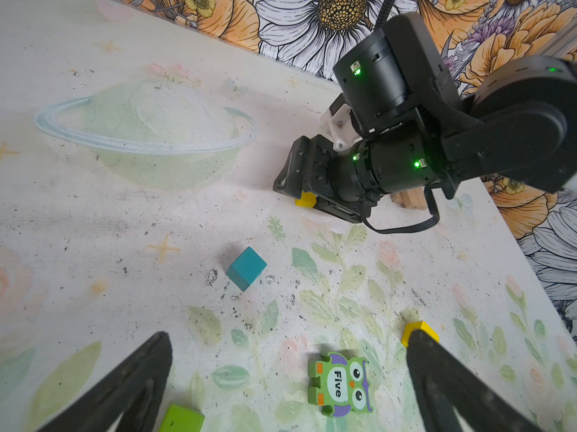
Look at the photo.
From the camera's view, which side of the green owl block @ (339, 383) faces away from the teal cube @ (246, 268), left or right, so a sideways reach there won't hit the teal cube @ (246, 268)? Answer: right
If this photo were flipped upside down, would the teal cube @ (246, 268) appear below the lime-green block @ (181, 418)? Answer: yes
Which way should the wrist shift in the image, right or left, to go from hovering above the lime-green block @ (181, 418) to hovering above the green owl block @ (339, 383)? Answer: right
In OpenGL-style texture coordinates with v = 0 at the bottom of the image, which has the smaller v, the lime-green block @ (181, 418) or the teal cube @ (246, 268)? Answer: the lime-green block
